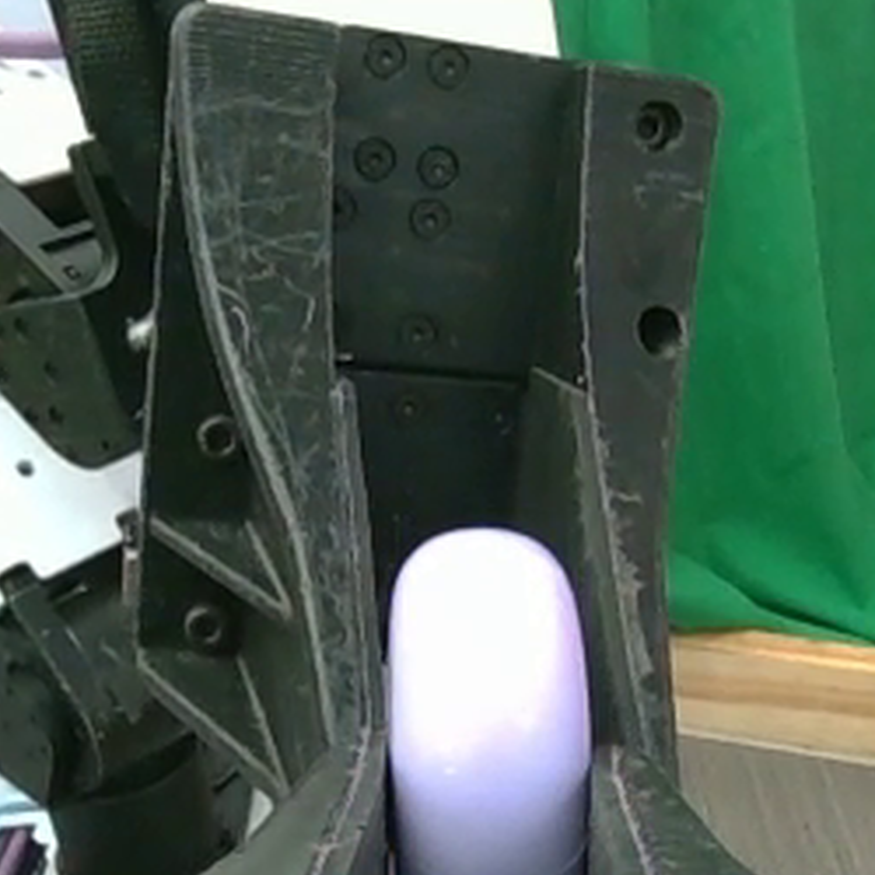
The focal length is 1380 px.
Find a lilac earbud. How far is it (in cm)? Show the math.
Location: (484, 628)
Endpoints: (393, 750), (589, 750)
Size in the image = 589 - 393 = 196 px
Physical size: about 1.9 cm
Depth = focal length * physical size / size in the image = 1380 * 1.9 / 196 = 13.4 cm
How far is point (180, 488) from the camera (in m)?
0.210
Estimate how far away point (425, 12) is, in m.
0.219
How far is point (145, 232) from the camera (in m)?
0.321
